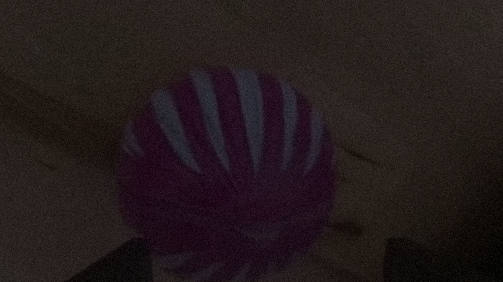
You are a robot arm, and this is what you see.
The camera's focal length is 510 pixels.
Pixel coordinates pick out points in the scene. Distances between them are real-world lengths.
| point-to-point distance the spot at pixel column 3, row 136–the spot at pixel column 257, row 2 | 0.078 meters |
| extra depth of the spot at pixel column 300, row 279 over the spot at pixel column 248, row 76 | 0.060 meters |
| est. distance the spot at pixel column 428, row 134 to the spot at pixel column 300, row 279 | 0.067 meters |
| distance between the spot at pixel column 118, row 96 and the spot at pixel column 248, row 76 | 0.040 meters |
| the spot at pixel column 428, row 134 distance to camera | 0.176 meters |
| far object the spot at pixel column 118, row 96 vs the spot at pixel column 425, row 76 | the spot at pixel column 425, row 76 |
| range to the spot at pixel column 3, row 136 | 0.133 meters |
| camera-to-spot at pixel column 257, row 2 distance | 0.143 meters |
